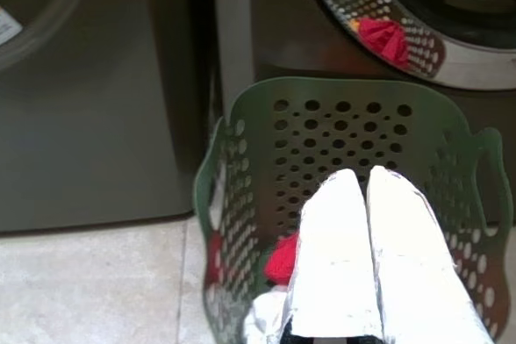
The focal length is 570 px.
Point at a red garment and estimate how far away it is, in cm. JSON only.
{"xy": [379, 32], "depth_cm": 65.1}
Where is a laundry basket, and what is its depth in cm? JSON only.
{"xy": [309, 126], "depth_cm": 74.0}
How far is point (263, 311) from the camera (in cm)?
69.1
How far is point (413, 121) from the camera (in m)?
0.733
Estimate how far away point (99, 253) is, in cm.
87.4
